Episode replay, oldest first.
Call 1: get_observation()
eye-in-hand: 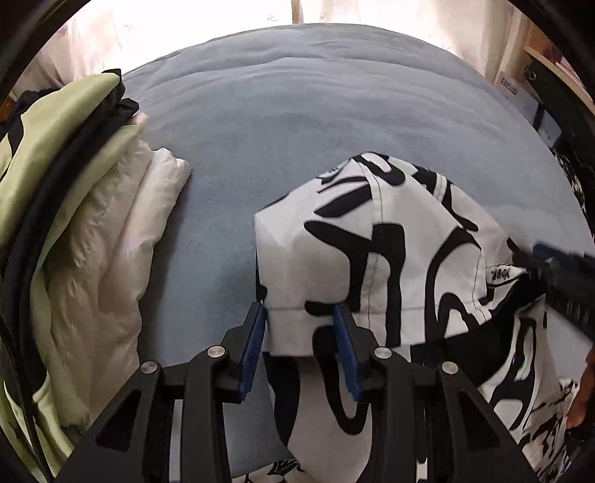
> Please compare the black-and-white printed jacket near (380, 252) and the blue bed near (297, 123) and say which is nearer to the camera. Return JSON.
{"estimate": "black-and-white printed jacket"}
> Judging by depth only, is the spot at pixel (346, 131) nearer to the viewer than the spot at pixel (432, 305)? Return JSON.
{"estimate": false}
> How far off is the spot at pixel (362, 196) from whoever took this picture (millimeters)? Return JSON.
{"estimate_mm": 128}
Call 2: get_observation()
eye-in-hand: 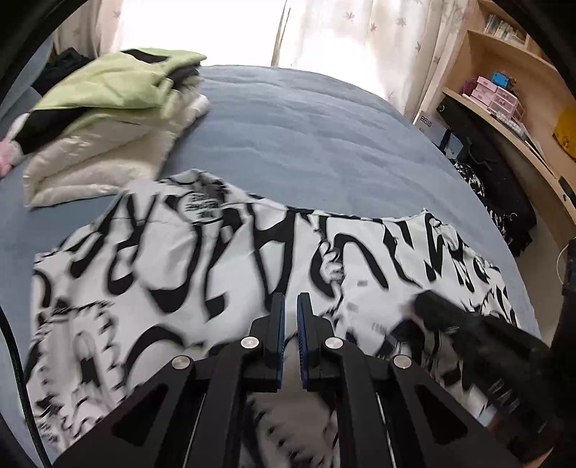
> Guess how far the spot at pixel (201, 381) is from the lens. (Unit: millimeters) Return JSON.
{"estimate_mm": 62}
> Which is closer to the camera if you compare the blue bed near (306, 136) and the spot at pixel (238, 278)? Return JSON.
{"estimate": "spot at pixel (238, 278)"}
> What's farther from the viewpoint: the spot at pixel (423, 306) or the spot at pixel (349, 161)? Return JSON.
{"estimate": "spot at pixel (349, 161)"}
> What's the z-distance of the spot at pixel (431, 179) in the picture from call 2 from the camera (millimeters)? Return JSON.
{"estimate_mm": 457}
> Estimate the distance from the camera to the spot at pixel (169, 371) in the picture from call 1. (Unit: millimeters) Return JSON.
{"estimate_mm": 70}
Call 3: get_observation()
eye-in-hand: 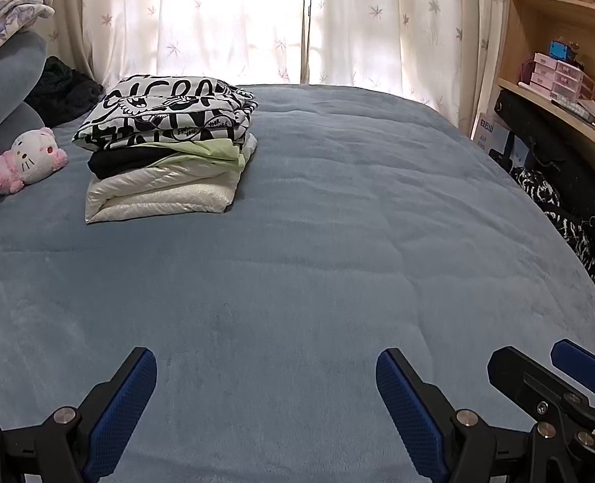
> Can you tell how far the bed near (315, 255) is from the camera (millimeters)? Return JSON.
{"estimate_mm": 434}
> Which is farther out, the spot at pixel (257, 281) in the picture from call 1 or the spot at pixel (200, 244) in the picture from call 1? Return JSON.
{"estimate": "spot at pixel (200, 244) in the picture from call 1"}
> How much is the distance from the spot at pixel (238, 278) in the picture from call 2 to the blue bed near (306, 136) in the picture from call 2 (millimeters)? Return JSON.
{"estimate_mm": 375}
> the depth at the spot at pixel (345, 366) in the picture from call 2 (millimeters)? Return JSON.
{"estimate_mm": 64}
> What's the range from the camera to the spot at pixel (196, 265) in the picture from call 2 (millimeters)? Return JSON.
{"estimate_mm": 155}
